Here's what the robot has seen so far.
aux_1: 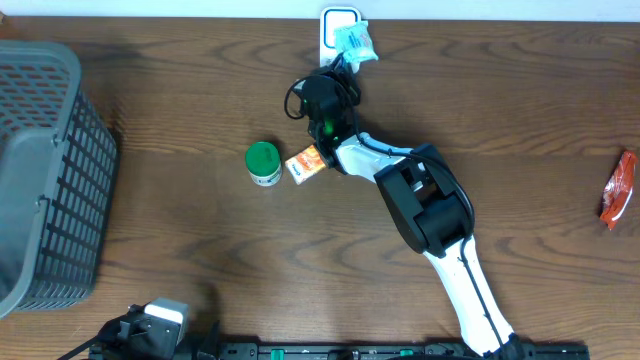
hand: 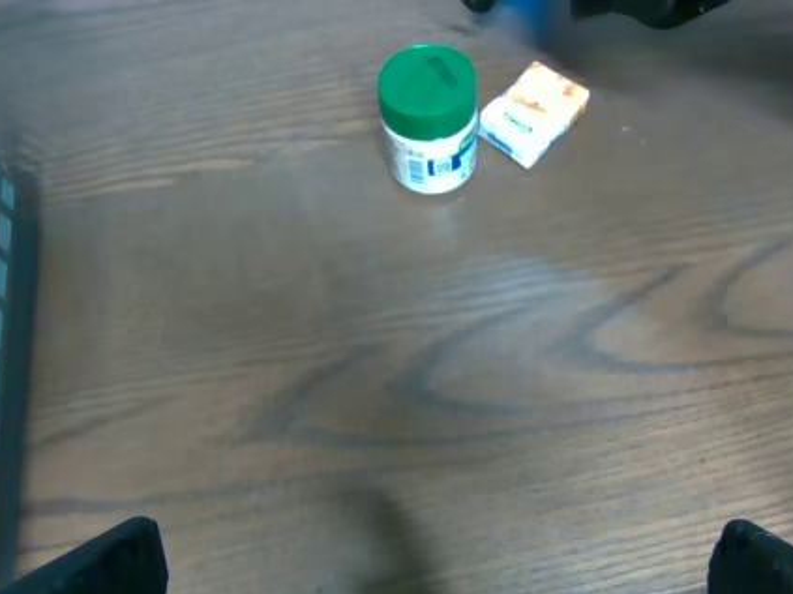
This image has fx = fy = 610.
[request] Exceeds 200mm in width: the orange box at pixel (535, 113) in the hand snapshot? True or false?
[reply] false
